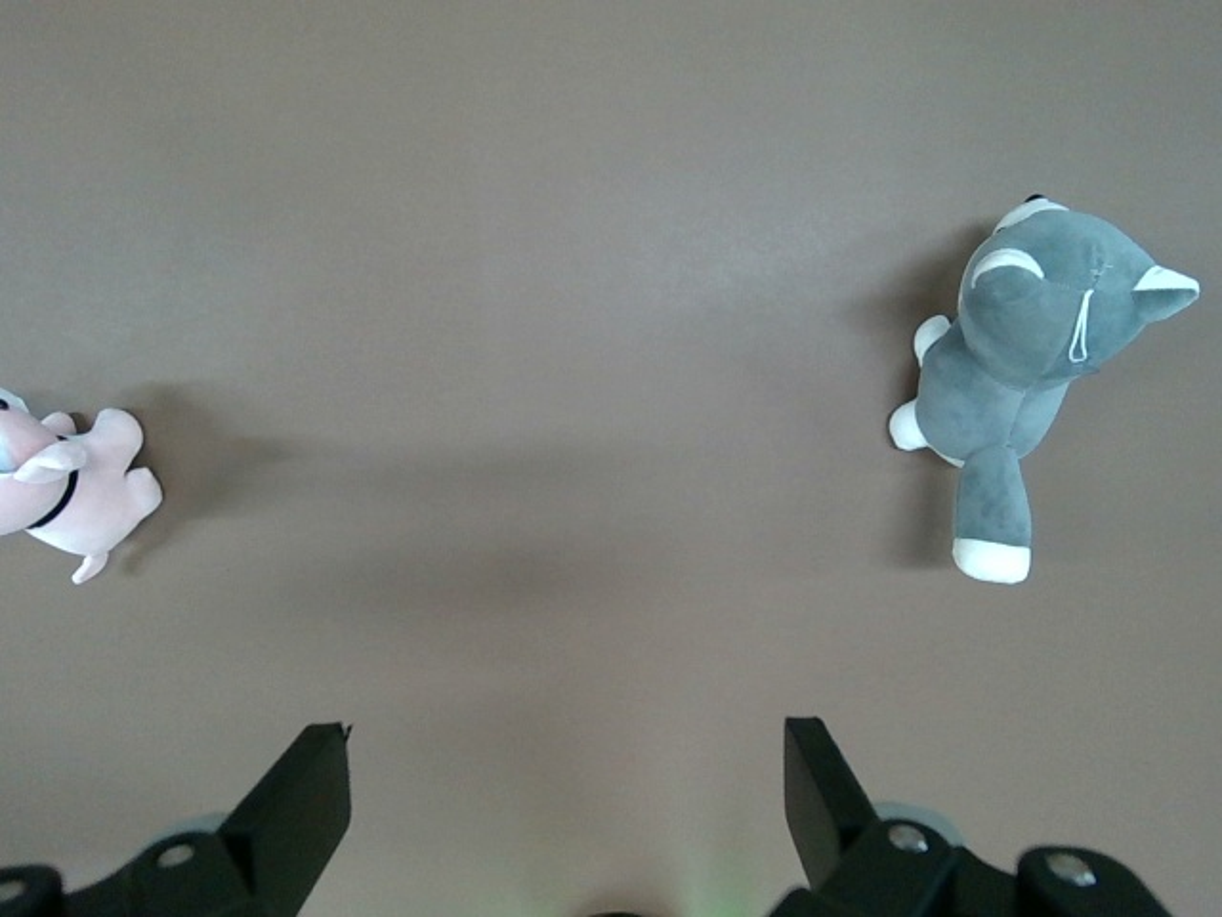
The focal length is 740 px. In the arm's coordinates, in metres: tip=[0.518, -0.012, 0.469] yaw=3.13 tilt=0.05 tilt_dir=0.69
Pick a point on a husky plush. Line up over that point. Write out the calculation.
Husky plush: at (1058, 291)
Going straight down, the gripper lands at: (618, 449)
Error right in the image ≈ 0.280 m
Error up in the image ≈ 0.116 m
Image right, in the arm's axes = (cos(yaw), sin(yaw)) = (cos(3.13), sin(3.13)) = (-1.000, 0.012)
Image up, in the arm's axes = (-sin(yaw), cos(yaw)) = (-0.012, -1.000)
Move = error right × image right + error up × image up = 0.280 × (-1.000, 0.012) + 0.116 × (-0.012, -1.000) = (-0.281, -0.113) m
New position = tip + move = (0.518, -0.012) + (-0.281, -0.113) = (0.237, -0.125) m
Distance to move = √((-0.281)² + (-0.113)²) = 0.303 m
Lined up before the move (within 0.02 m)? 0.303 ≥ 0.02, so no
